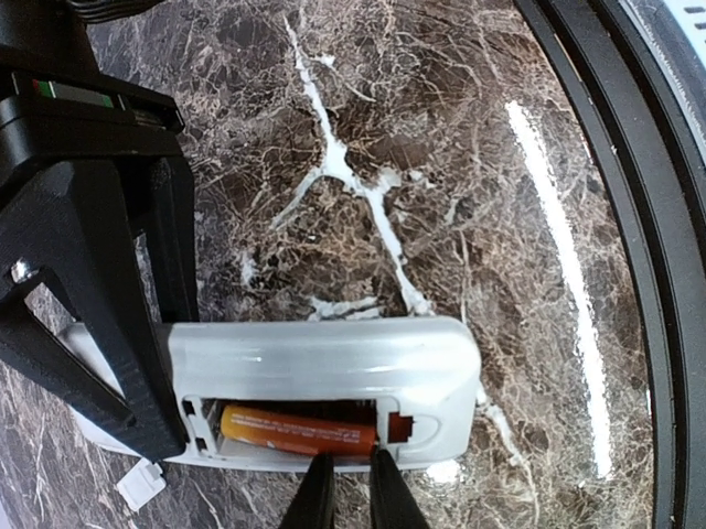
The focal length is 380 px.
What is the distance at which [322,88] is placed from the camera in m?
0.174

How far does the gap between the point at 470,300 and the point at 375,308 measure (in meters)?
0.040

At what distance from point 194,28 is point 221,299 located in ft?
0.601

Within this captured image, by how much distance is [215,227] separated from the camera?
0.618ft

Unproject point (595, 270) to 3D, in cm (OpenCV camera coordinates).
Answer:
(10.3, 0.2, 13.2)

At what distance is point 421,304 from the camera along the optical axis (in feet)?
0.507

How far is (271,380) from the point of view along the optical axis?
87 mm

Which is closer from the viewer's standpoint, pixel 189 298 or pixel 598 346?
pixel 189 298

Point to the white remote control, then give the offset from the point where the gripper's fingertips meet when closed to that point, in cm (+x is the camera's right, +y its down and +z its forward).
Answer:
(331,358), offset (-0.5, -3.2, -0.5)

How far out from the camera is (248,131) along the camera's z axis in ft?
0.610

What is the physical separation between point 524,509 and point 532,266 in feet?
0.364

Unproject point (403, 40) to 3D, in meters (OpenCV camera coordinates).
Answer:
(0.029, -0.111, 0.162)

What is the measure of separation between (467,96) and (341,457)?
0.496 ft

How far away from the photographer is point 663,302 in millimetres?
121

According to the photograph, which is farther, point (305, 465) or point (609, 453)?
point (609, 453)

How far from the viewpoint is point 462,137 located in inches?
5.99

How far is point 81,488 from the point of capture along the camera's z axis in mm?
228

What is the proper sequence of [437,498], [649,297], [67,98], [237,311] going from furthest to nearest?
[237,311]
[437,498]
[649,297]
[67,98]
